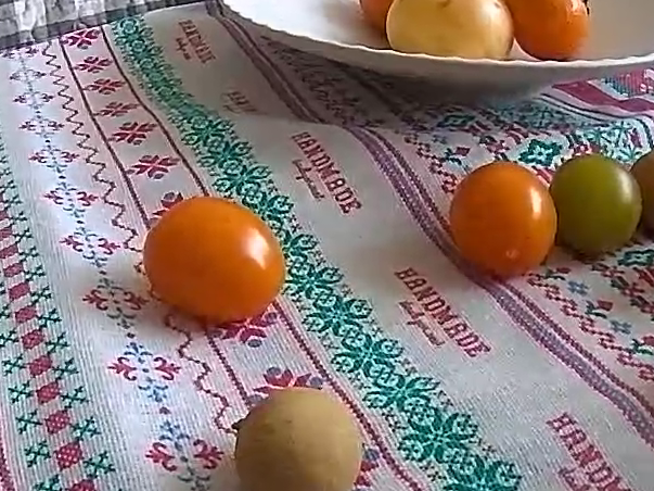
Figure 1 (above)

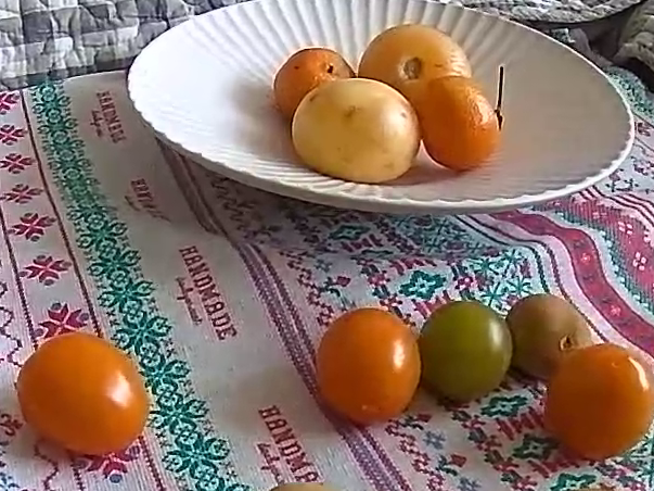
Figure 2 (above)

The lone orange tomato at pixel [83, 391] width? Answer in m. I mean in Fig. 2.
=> 0.038 m
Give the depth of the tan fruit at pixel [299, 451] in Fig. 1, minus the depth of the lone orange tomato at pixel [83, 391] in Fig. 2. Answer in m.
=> -0.054 m
